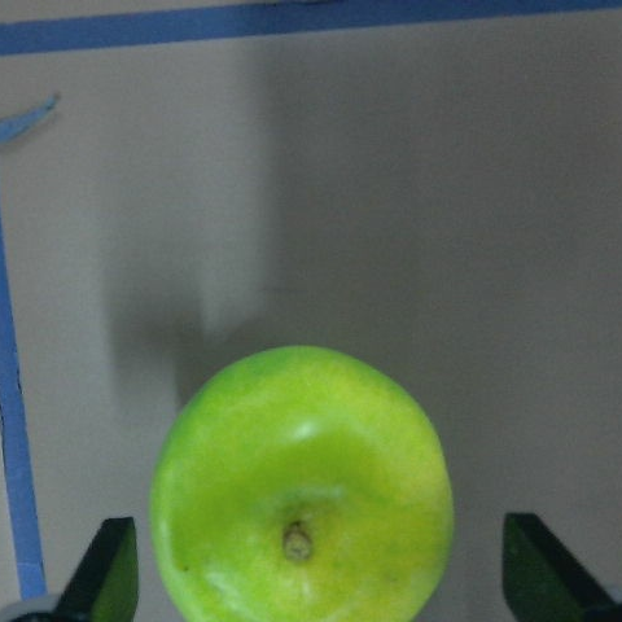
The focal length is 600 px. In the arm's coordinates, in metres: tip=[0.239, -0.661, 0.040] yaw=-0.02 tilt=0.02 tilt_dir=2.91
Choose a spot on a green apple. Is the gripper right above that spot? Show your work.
Green apple: at (301, 499)
Going straight down, the gripper lands at: (315, 528)
Error right in the picture ≈ -0.004 m
Error up in the picture ≈ 0.018 m
Picture right, in the arm's axes = (cos(yaw), sin(yaw)) = (cos(-0.02), sin(-0.02)) = (1.000, -0.020)
Picture up, in the arm's axes = (-sin(yaw), cos(yaw)) = (0.020, 1.000)
Move = error right × picture right + error up × picture up = -0.004 × (1.000, -0.020) + 0.018 × (0.020, 1.000) = (-0.004, 0.018) m
Target = tip + move = (0.239, -0.661) + (-0.004, 0.018) = (0.235, -0.643) m
Length of the move = √((-0.004)² + 0.018²) = 0.018 m
Lined up (within 0.02 m)? 0.018 < 0.02, so yes
